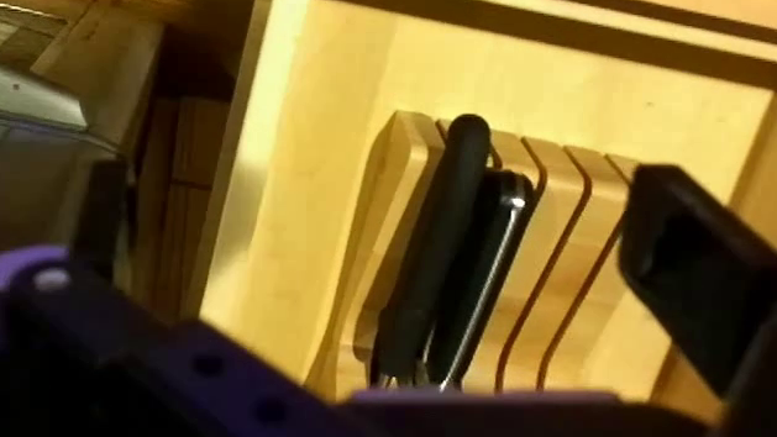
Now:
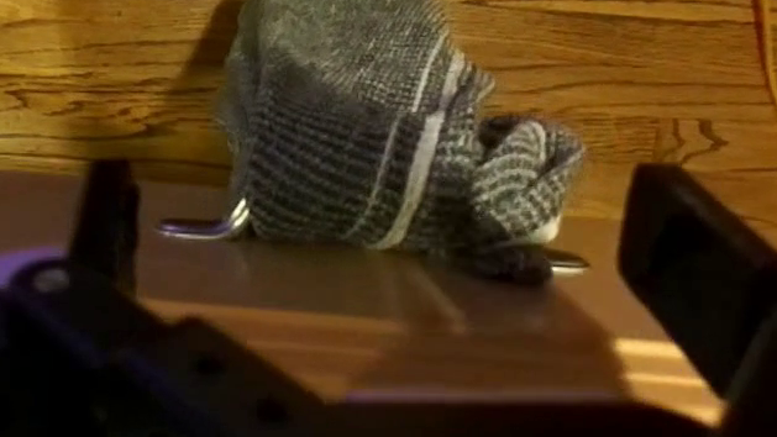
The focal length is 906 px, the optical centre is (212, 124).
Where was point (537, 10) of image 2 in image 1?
out of view
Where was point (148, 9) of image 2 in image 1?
out of view
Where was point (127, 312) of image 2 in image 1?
on the gripper
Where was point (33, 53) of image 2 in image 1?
out of view
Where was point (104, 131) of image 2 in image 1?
out of view
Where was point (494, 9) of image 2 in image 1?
out of view
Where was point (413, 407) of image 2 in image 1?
on the gripper
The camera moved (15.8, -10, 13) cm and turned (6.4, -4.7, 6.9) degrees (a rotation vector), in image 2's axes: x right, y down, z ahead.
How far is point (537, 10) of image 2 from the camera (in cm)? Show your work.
Same point in image 1: out of view, so can't triangulate
Depth ≈ 106.6 cm
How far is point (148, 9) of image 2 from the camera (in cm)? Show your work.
Same point in image 1: out of view, so can't triangulate
Depth ≈ 108.4 cm
